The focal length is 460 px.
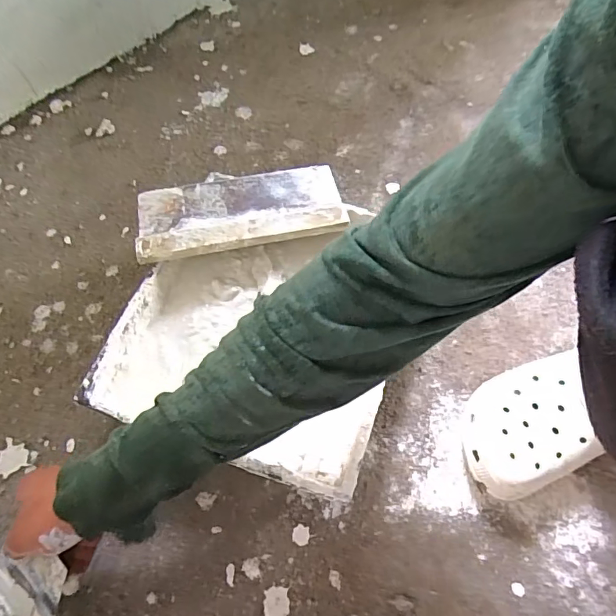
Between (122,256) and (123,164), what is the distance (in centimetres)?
17.6

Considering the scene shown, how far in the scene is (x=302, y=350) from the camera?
0.32 metres

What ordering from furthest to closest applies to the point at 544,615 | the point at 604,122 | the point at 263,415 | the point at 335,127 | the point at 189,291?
1. the point at 335,127
2. the point at 189,291
3. the point at 544,615
4. the point at 263,415
5. the point at 604,122

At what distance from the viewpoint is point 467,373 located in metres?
0.54

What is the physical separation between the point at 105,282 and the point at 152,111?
0.33 m

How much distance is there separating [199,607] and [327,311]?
12.79 inches

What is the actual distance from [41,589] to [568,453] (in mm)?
492

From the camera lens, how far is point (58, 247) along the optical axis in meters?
0.64

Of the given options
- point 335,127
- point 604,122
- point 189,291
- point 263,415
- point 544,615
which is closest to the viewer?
point 604,122

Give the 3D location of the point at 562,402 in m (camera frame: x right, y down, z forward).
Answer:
(0.252, 0.093, 0.460)

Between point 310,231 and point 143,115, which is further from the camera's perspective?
point 143,115

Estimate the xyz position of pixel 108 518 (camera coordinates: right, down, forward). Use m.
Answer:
(-0.152, 0.160, 0.349)

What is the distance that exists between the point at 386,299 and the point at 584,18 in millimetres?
169

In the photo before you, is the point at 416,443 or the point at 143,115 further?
the point at 143,115

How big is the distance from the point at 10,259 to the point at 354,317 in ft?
1.80

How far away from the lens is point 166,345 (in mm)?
522

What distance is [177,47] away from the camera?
845 millimetres

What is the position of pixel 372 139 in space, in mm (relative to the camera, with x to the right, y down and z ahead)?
(103, -270, 740)

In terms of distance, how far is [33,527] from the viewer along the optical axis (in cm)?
34.1

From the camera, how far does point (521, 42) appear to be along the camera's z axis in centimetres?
85.1

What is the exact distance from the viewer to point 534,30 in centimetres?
87.8

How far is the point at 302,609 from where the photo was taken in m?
0.43

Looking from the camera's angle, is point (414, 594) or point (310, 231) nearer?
point (414, 594)
